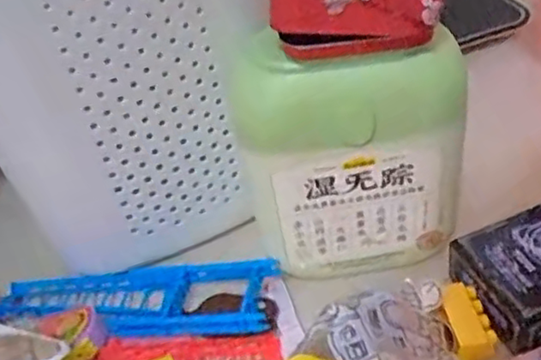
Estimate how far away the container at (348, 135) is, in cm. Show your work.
Opposite edges: (442, 25), (288, 272)
Physical span ≈ 23.3 cm
Apparent span = sqrt((442 - 288)^2 + (272 - 25)^2) = 291 px
Focal length ≈ 650 px
Depth = focal length * physical span / apparent span = 650 * 23.3 / 291 = 52.0 cm
